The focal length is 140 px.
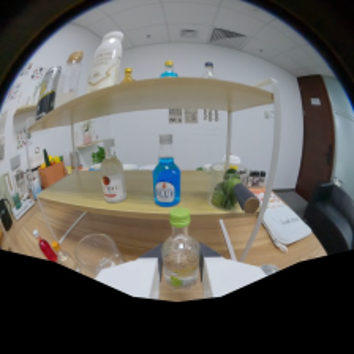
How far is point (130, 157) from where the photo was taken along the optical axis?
203.6 centimetres

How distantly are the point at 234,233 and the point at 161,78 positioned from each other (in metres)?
0.39

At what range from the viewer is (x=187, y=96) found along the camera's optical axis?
0.19 m

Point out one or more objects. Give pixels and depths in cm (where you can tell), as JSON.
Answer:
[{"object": "green cap", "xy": [179, 218], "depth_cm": 9.8}, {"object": "blue bottle", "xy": [166, 182], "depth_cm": 18.0}, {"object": "red label", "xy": [106, 180], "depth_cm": 18.4}, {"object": "green plant", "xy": [226, 193], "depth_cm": 17.4}, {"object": "black chair", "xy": [332, 215]}, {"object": "dark cylinder", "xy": [247, 198], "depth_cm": 12.4}]

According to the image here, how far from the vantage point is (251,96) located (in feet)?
0.45

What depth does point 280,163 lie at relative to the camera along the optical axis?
1.98 m

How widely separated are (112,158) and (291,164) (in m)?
2.93

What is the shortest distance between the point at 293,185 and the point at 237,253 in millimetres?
2934

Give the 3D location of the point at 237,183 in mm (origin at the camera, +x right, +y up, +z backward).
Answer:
(75, -8, -160)

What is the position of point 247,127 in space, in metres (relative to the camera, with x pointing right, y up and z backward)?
(1.072, 0.777, -1.814)

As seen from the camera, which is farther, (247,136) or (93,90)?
(247,136)

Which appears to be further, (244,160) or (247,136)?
(244,160)

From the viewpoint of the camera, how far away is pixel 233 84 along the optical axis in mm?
119

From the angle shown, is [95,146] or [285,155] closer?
[95,146]

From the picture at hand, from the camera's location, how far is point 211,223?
394 millimetres

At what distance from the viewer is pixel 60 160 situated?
2.002ft

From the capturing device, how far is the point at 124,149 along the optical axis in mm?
1994

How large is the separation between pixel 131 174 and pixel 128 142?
1819 millimetres
